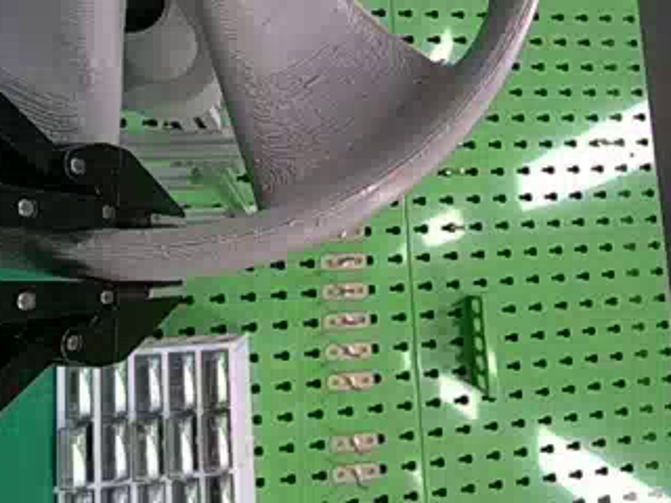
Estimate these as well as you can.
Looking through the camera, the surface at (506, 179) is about 31.6 inches away.
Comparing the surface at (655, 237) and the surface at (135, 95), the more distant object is the surface at (655, 237).
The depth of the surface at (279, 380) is 29.4 inches.
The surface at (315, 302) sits 30.0 inches from the camera.
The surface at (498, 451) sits 29.8 inches from the camera.
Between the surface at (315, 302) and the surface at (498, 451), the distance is 16.0 inches.
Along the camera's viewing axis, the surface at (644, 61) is 36.1 inches out.
